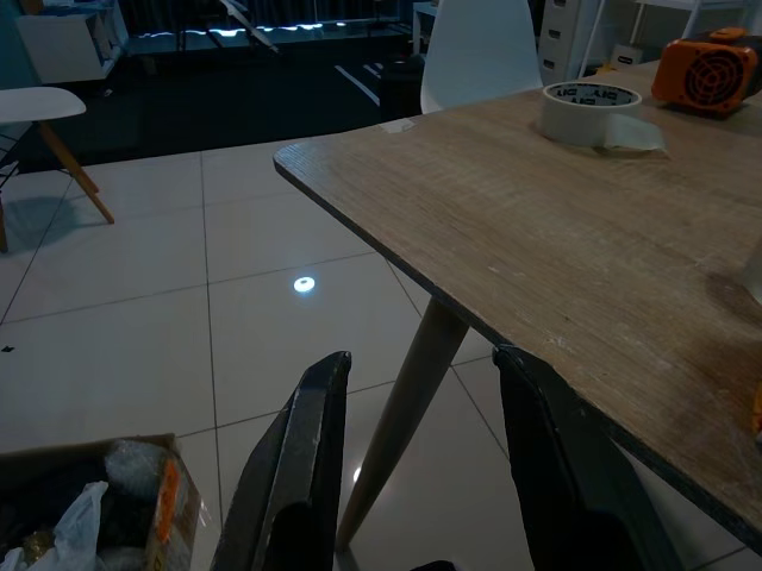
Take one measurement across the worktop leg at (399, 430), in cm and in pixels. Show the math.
Physical size ≈ 4.2 cm
Edge pixels: (379, 422), (412, 436)
Size in the image = √((412 - 379)² + (436 - 422)²) = 36 px
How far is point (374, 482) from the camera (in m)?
0.631
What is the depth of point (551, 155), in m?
0.398
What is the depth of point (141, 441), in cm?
77.0
